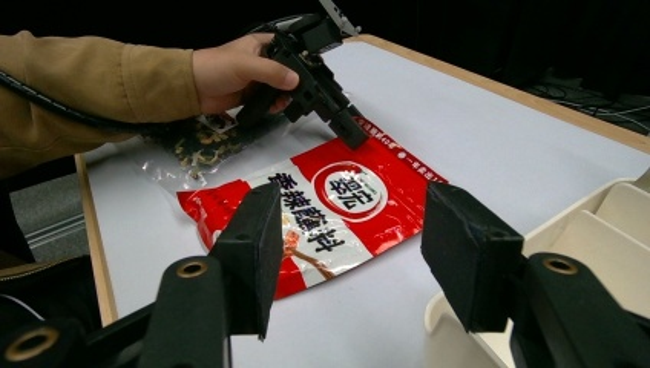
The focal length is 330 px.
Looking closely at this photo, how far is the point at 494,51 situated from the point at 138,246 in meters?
1.651

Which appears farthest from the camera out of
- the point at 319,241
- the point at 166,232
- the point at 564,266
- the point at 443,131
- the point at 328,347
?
the point at 443,131

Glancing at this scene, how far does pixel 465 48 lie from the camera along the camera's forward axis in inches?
61.46

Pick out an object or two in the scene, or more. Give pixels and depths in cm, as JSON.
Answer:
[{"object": "red packet", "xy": [338, 200], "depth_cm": 31.7}]

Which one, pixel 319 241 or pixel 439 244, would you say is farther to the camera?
pixel 319 241

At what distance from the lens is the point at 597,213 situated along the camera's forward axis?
0.252 meters

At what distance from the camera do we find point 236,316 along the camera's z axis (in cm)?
7.3

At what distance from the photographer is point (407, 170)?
0.326 meters

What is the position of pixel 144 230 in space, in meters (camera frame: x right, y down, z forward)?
(-0.167, 0.042, 0.309)

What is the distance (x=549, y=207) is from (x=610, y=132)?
0.207 m

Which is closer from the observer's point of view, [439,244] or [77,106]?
[439,244]

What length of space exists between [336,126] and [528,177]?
20.2 centimetres

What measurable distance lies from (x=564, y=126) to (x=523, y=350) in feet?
1.399

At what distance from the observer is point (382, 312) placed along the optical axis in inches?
9.29

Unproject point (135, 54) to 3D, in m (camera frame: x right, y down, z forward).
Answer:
(-0.181, -0.126, 0.318)

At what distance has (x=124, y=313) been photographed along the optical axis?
0.248 meters

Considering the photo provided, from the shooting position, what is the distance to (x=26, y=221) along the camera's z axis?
127.3cm

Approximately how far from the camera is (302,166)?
1.172ft
